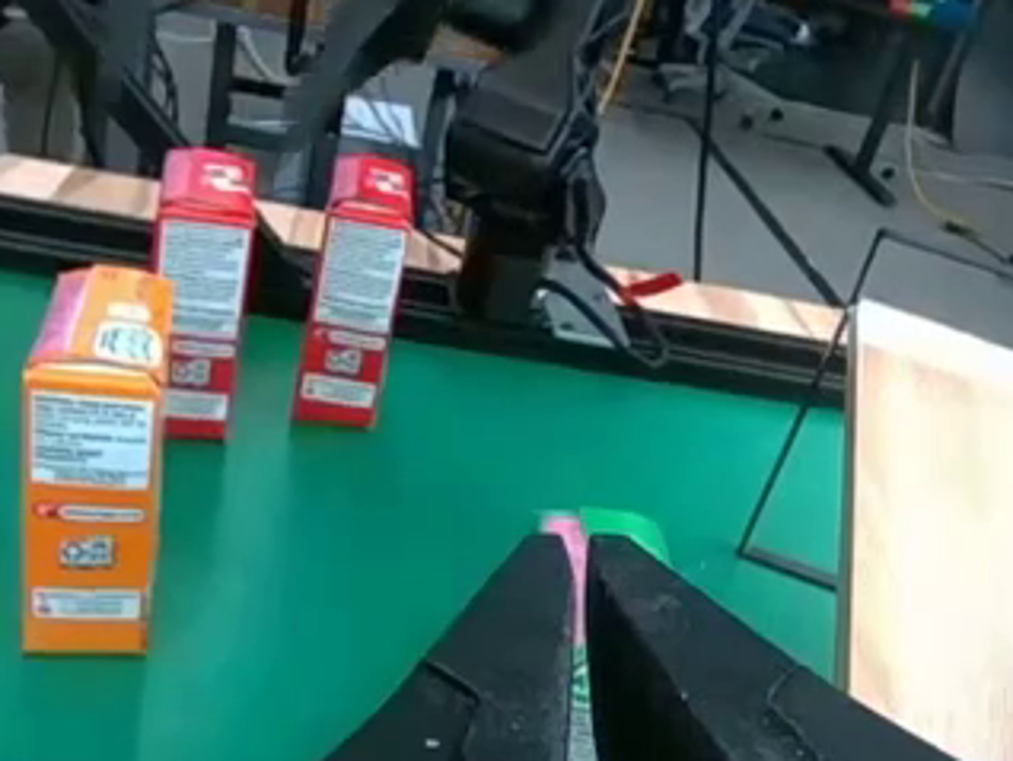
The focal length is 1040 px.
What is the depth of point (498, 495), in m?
0.528
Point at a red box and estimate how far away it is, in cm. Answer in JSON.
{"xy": [202, 246], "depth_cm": 45.0}
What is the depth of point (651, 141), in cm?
431.1
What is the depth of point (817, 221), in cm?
378.6
